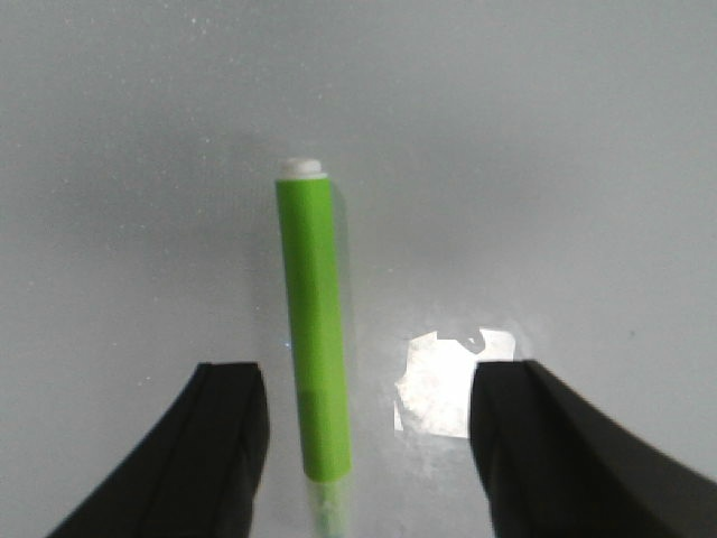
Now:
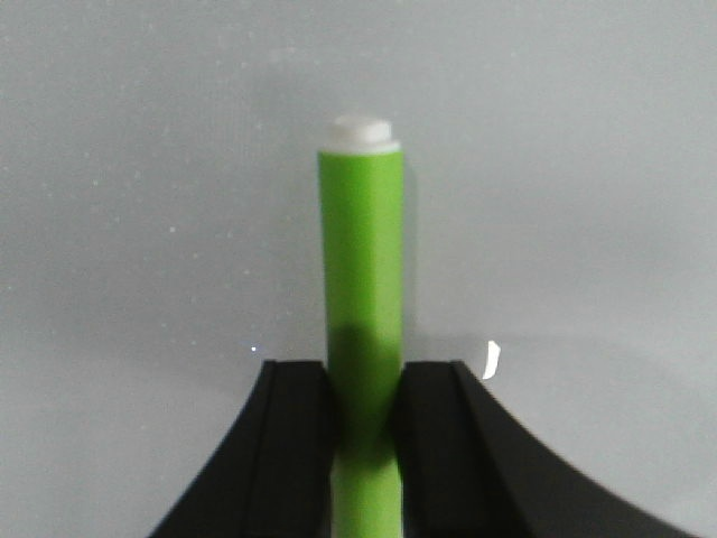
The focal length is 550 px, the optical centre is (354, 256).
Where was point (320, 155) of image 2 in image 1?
moved
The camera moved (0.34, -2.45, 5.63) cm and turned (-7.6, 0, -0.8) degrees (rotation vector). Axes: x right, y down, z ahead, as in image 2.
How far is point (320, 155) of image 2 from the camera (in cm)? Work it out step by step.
Match in image 1: it moved, so can't triangulate
Estimated depth ~ 9.4 cm
